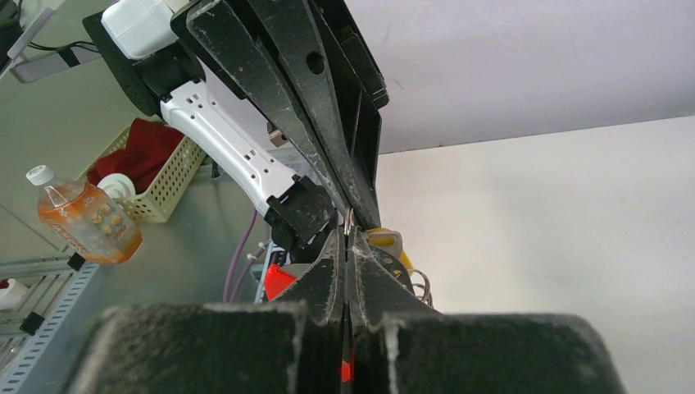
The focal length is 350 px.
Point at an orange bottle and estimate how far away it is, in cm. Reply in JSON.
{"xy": [83, 215], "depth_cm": 55.4}
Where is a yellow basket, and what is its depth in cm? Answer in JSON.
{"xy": [148, 207], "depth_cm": 66.3}
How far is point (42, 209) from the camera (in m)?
0.54
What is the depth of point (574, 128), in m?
0.74
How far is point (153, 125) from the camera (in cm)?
81.9
